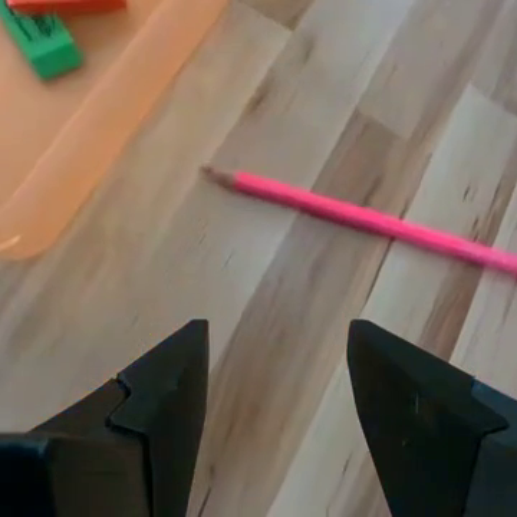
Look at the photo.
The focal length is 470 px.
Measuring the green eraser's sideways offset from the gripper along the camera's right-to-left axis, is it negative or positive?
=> positive
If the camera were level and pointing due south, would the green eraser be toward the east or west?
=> east
